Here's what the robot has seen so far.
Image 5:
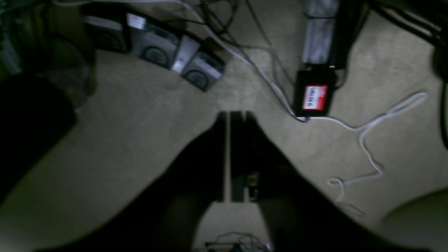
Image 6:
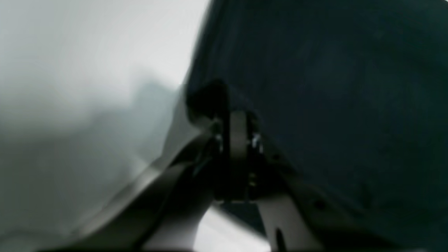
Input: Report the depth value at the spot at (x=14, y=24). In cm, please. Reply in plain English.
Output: 17.9 cm.
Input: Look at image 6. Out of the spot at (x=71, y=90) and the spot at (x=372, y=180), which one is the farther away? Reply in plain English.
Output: The spot at (x=372, y=180), by depth.
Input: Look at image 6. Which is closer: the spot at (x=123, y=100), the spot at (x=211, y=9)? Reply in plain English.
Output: That's the spot at (x=123, y=100).
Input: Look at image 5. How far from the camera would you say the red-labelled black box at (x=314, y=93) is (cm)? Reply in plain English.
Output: 55.6 cm from the camera.
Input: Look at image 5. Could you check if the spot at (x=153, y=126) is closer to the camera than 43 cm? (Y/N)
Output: N
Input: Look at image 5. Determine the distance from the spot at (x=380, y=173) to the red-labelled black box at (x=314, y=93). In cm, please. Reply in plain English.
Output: Somewhere around 62.0 cm.
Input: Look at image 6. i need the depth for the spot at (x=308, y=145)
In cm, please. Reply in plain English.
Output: Approximately 20.9 cm.
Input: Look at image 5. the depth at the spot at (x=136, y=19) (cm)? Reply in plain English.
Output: That's 52.5 cm.
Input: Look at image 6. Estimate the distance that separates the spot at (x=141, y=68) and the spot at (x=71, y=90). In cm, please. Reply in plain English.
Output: ~5.6 cm
